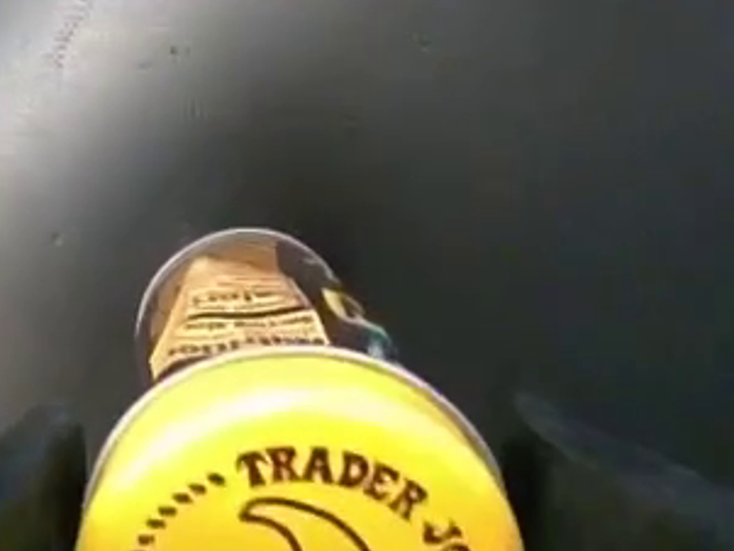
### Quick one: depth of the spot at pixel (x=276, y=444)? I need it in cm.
7 cm

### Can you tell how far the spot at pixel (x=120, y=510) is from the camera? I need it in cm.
7 cm

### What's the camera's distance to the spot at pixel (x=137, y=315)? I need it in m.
0.17 m

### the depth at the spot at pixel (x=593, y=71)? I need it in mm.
184 mm

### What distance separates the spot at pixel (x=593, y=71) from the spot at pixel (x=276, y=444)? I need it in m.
0.14 m

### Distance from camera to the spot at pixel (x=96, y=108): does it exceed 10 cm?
Yes

